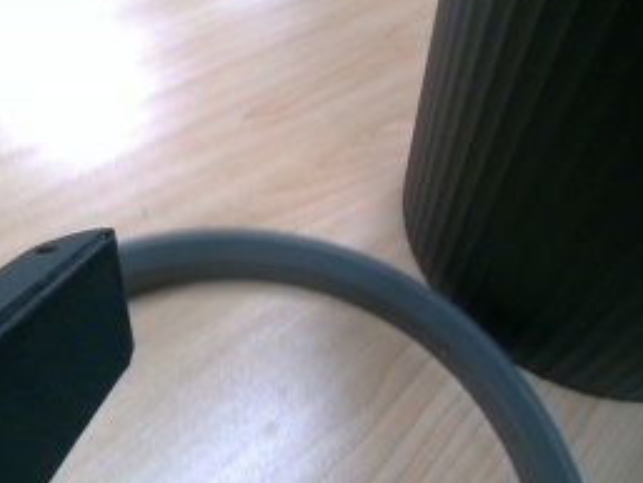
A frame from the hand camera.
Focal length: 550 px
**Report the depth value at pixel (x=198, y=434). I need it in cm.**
20.6 centimetres or so.

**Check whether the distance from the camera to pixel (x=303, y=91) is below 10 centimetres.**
No.

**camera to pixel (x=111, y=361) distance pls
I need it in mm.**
87 millimetres from the camera.

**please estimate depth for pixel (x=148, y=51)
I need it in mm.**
I'd estimate 349 millimetres.

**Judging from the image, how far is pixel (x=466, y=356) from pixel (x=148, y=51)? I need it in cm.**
Approximately 26.9 centimetres.

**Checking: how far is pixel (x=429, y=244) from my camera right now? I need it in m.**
Roughly 0.242 metres.

